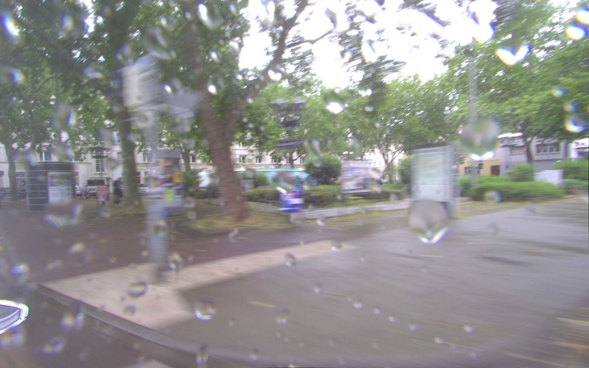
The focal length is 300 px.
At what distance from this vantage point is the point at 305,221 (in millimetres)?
10173

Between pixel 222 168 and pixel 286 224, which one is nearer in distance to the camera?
pixel 286 224

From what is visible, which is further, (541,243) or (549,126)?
(549,126)

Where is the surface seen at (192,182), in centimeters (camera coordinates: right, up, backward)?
(-821, 60, -2423)

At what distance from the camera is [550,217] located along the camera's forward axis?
32.9ft

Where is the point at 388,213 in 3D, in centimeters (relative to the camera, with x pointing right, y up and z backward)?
(380, -92, -1219)

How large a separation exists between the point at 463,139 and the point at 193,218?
139 feet

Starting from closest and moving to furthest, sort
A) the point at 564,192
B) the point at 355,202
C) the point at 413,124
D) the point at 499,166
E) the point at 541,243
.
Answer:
the point at 541,243, the point at 355,202, the point at 564,192, the point at 413,124, the point at 499,166

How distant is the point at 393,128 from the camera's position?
57.2m

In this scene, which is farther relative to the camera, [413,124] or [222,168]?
[413,124]

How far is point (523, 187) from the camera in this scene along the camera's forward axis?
15.1 meters

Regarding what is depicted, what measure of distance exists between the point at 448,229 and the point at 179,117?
698 centimetres

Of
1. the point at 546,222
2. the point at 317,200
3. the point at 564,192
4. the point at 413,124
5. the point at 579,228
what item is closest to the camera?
the point at 579,228

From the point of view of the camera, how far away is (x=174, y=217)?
12.7 metres

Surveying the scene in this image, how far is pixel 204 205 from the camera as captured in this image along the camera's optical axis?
1831cm

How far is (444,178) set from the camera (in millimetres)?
9612

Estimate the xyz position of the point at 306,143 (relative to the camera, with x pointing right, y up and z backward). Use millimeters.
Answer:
(1549, 6192, -41877)

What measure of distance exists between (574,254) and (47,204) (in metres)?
22.0

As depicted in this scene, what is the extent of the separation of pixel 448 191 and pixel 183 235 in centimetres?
820

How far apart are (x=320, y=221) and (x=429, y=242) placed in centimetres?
421

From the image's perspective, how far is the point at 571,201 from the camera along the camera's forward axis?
15747 mm

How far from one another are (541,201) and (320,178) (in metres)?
17.9

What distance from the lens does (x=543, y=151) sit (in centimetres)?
5331
